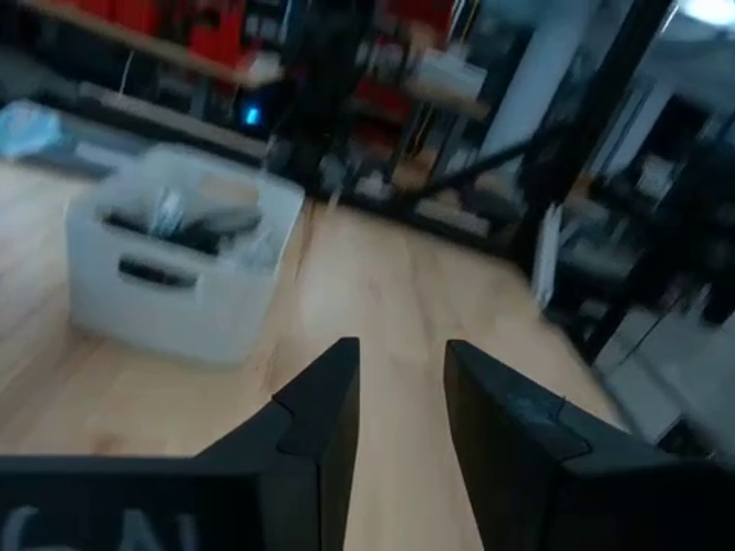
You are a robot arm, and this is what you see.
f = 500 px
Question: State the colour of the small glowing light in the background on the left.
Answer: The small glowing light is blue.

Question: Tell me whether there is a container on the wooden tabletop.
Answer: Yes, there is a container on the wooden tabletop.

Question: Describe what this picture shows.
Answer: A blurry view past two dark gripper fingers shows a light wooden tabletop with a white bin of items on it, and a cluttered workshop-like area with red objects behind.

Question: What's the depth of the spot at column 81, row 94 in this frame?
Answer: ~704 mm

Question: From the camera, how far is the bin located at column 176, row 299?
Answer: ~301 mm

